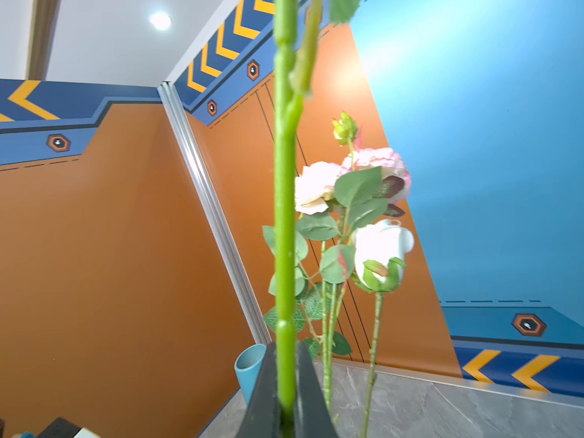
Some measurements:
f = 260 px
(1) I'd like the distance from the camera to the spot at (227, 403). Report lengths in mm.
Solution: 760 mm
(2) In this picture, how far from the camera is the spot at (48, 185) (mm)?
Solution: 593 mm
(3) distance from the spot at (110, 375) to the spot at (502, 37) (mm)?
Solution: 1005 mm
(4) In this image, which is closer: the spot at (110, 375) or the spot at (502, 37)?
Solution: the spot at (502, 37)
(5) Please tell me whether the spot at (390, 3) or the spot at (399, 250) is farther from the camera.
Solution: the spot at (390, 3)
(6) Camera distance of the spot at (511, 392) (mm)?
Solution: 505 mm
